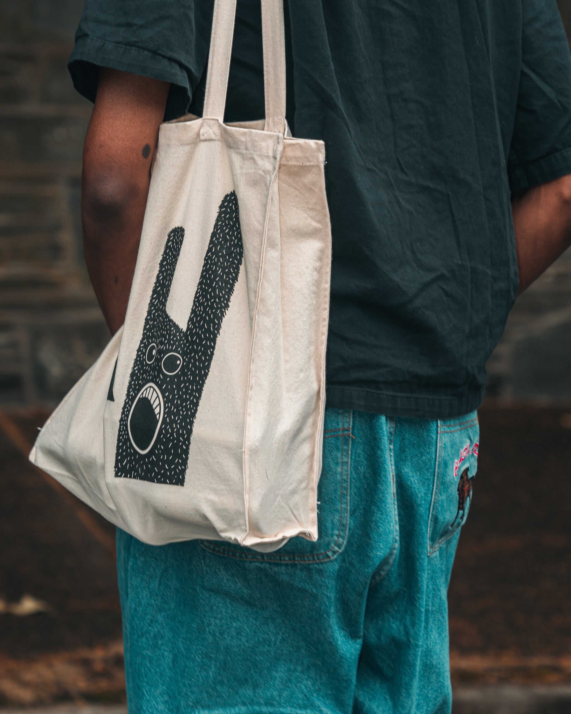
Input: What distance is the point at (558, 139) from the camera at, in millimeters?
Output: 1355 mm
Input: From the camera, how far is the tote bag seam at (251, 348), in millimeters?
Output: 1088 mm
Input: 2000 mm: is the tote bag side panel at (295, 354) farther than that from the camera? True or false?
Output: False
Input: More than 800 mm between the camera and the point at (186, 393)? True or false?
Output: True
Input: Estimate the camera's range to the point at (431, 554). Report lengths in millimeters.
Output: 1233 mm
Input: camera to the point at (460, 204) distance pls
Report lengths in millimeters.
Output: 1222 mm
